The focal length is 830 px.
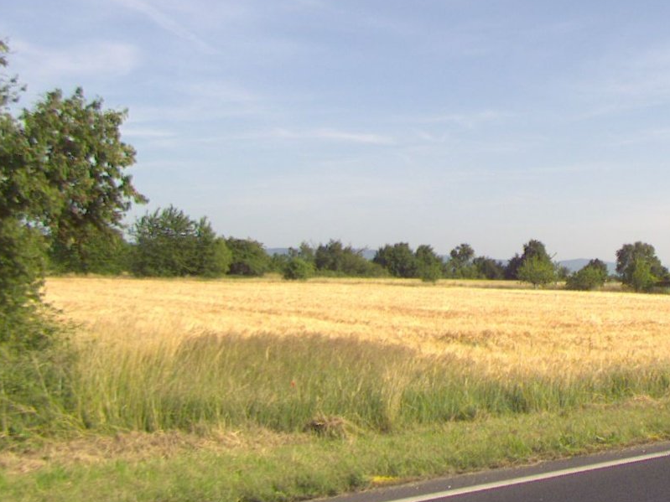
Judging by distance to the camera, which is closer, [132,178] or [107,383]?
[107,383]

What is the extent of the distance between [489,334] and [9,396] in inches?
632

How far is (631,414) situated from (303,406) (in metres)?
4.18

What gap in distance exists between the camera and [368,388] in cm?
1128

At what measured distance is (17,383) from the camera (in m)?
10.1

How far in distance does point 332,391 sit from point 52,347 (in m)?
4.40

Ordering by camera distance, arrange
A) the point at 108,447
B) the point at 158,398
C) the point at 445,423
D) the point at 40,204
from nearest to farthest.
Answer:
the point at 108,447, the point at 158,398, the point at 445,423, the point at 40,204

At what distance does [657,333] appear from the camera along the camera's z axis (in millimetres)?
24097

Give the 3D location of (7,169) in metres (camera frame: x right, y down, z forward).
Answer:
(-6.26, -1.49, 17.72)

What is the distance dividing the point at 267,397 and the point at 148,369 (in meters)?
2.07

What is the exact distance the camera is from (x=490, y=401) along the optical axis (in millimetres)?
11469

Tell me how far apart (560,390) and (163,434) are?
6.11 m

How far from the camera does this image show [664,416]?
9.41 meters

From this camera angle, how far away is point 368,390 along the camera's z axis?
1129 centimetres

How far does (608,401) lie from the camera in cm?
1252

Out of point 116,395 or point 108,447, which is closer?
point 108,447

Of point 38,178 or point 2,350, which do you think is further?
point 38,178

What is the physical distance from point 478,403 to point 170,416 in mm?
3999

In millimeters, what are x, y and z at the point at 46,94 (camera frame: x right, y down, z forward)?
(-6286, -3328, 20157)

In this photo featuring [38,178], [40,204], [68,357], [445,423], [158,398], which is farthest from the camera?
[38,178]

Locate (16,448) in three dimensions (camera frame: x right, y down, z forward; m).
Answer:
(-3.20, 1.97, 9.12)

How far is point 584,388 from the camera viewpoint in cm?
1265

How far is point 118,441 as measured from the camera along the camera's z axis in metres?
9.56
